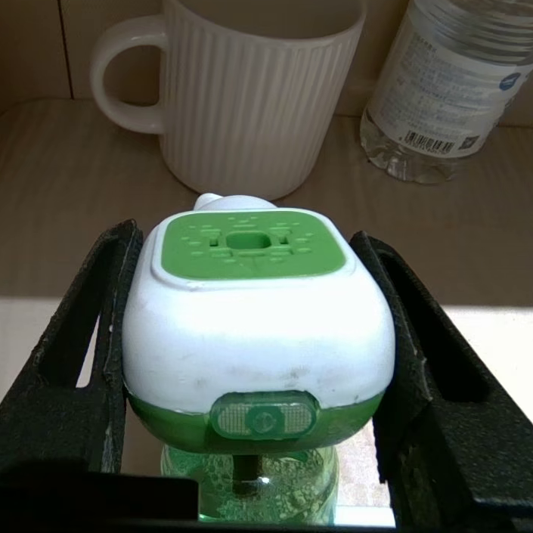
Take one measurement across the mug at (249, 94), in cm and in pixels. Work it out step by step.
Real span ≈ 12.2 cm
Edges: (93, 94), (339, 94)
Apparent span = 339 - 93 = 246 px
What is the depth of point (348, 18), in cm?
23.4
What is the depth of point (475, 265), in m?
0.259
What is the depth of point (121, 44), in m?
0.221
